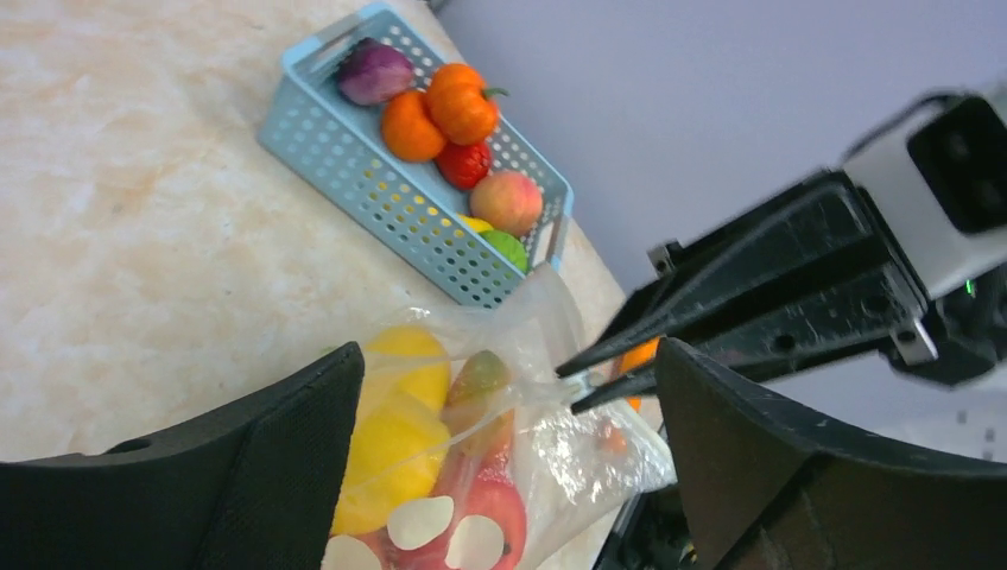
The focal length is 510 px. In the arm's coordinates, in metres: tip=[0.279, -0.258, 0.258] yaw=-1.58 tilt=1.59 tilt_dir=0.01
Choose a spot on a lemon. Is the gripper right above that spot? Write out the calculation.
Lemon: at (400, 438)
Going straight down, the gripper lands at: (231, 538)
Offset right in the picture: about 0.023 m
Offset up in the picture: about 0.016 m
Picture right, in the arm's axes = (cos(yaw), sin(yaw)) = (cos(-1.58), sin(-1.58)) = (-0.009, -1.000)
Picture up, in the arm's axes = (-sin(yaw), cos(yaw)) = (1.000, -0.009)
Move = offset right * picture right + offset up * picture up = 0.023 * (-0.009, -1.000) + 0.016 * (1.000, -0.009) = (0.016, -0.023) m
Target = tip + move = (0.279, -0.258) + (0.016, -0.023) = (0.295, -0.281) m
Length of the move = sqrt(0.016^2 + (-0.023)^2) = 0.028 m
Lined up (within 0.02 m)? 0.028 >= 0.02, so no
